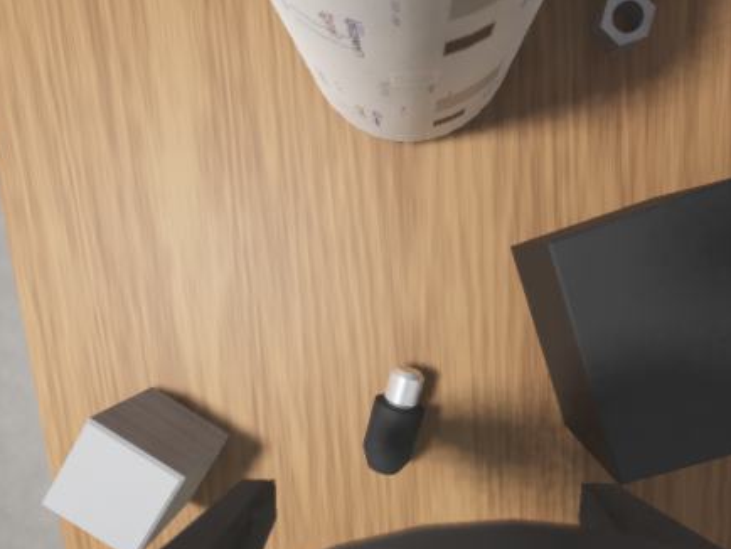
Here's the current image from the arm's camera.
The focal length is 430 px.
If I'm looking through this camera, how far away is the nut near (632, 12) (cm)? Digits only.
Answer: 15.6
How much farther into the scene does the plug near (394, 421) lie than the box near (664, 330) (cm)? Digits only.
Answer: 3.9
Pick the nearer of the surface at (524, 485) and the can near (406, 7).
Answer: can near (406, 7)
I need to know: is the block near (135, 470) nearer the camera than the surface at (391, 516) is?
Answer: Yes.
